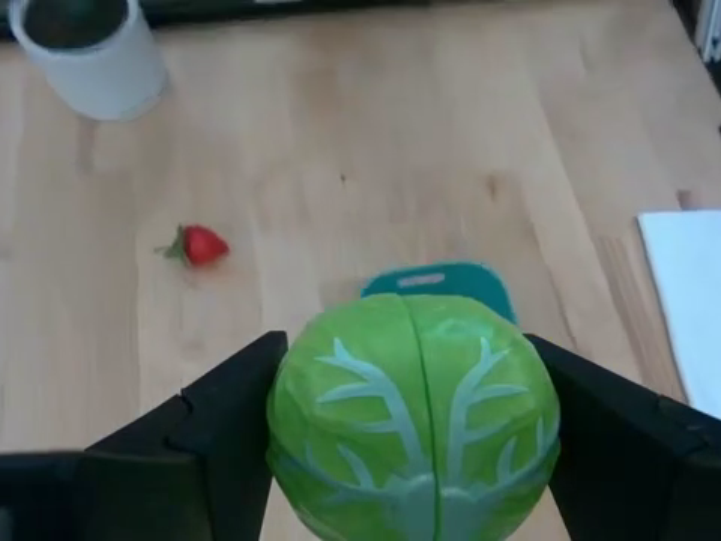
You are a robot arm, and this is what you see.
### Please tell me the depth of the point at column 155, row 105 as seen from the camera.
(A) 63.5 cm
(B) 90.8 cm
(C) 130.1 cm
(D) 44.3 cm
(D) 44.3 cm

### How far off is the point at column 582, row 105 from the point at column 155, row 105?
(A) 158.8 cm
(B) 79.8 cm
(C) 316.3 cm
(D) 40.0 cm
(D) 40.0 cm

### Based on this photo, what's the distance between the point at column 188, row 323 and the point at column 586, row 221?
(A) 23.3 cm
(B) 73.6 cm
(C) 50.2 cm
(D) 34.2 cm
(D) 34.2 cm

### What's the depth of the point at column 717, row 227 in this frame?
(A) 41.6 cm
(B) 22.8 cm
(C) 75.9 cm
(A) 41.6 cm

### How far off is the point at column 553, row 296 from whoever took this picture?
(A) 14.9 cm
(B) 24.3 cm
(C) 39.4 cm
(C) 39.4 cm

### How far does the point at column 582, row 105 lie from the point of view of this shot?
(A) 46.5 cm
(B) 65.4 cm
(A) 46.5 cm

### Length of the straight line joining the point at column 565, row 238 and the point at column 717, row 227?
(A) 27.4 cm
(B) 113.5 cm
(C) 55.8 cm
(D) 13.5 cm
(D) 13.5 cm

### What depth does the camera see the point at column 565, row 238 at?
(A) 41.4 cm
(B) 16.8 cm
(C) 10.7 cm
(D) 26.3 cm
(A) 41.4 cm

